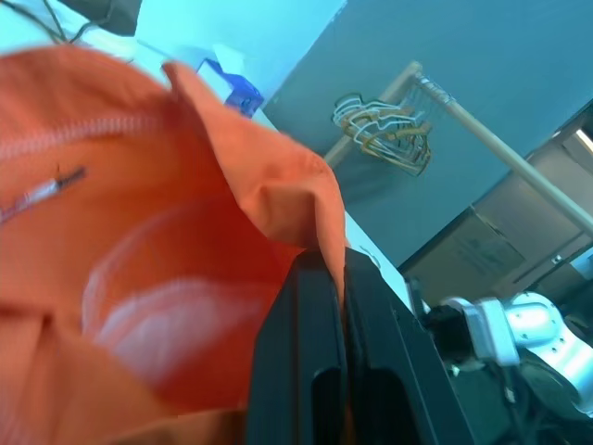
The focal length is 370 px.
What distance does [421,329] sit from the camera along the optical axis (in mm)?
67

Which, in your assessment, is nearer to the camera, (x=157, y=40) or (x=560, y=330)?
(x=560, y=330)

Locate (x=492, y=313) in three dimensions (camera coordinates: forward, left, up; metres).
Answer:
(0.339, -0.183, -0.084)

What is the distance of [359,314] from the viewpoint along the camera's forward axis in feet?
0.22

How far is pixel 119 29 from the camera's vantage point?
1.617 feet

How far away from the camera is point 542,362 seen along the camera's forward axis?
33.0 centimetres

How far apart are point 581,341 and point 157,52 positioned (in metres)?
0.77

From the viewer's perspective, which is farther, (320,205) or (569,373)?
(569,373)

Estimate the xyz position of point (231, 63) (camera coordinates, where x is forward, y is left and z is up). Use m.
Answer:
(0.730, 0.131, 0.323)

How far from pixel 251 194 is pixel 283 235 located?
0.042 ft

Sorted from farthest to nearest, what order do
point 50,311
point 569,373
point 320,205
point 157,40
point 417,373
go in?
point 157,40
point 569,373
point 50,311
point 320,205
point 417,373

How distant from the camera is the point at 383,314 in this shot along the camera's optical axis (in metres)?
0.07

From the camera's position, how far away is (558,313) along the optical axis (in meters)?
0.35

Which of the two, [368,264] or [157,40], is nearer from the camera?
[368,264]

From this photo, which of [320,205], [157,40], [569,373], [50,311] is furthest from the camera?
[157,40]

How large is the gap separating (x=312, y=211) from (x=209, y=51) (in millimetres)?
802

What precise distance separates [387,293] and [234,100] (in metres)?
0.72

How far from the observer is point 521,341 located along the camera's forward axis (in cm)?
33.4

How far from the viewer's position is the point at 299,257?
0.266ft

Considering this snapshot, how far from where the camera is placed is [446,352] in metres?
0.35

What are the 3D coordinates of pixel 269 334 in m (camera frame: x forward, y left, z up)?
(0.066, 0.005, -0.020)
